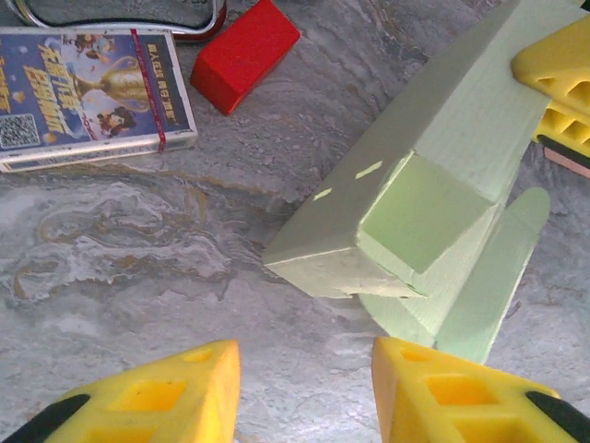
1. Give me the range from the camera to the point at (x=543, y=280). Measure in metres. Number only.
0.326
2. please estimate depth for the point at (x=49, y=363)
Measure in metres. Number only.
0.161
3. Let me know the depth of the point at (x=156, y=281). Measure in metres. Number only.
0.186
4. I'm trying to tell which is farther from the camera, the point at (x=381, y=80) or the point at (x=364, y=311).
point at (x=381, y=80)
